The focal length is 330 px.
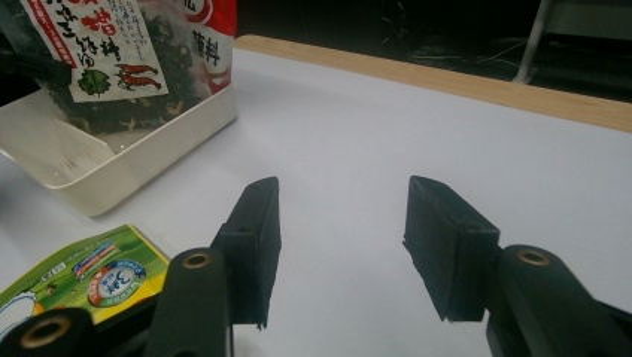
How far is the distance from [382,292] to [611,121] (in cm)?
32.9

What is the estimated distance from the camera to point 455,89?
435 mm

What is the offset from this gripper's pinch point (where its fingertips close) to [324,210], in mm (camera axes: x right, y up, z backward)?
(-1, -23, -181)

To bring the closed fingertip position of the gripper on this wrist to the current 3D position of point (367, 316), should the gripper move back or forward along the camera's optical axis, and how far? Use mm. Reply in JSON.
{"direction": "forward", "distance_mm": 109}

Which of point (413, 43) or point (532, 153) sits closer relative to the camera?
point (532, 153)

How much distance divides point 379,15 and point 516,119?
1.441m

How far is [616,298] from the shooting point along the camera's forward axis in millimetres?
208

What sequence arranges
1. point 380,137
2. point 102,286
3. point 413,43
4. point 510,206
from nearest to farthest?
point 102,286 → point 510,206 → point 380,137 → point 413,43

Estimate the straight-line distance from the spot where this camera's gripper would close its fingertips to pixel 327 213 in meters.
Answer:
0.181

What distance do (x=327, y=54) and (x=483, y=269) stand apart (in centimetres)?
55.1

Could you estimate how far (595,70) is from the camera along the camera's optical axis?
153.1 cm

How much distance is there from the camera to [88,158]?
15.33 inches

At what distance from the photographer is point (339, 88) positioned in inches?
17.53

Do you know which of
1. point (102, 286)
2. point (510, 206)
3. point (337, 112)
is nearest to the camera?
point (102, 286)

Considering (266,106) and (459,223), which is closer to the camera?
(459,223)

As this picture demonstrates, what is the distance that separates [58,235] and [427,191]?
366 millimetres

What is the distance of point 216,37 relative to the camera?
0.348 meters

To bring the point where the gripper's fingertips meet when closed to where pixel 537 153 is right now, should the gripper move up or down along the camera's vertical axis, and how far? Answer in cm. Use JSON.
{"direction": "up", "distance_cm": 3.0}

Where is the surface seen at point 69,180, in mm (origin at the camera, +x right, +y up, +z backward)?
(-287, -3, -374)

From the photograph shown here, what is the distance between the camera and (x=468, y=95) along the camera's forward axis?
422 millimetres

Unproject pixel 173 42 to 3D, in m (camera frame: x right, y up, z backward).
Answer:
(-0.143, 0.137, -0.325)

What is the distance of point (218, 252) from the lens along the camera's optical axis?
0.071m

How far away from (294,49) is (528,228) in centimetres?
49.2

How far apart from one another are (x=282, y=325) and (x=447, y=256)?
0.180 m

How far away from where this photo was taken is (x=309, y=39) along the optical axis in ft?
5.150

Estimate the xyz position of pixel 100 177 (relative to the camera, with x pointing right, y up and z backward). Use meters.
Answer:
(-0.201, 0.001, -0.301)
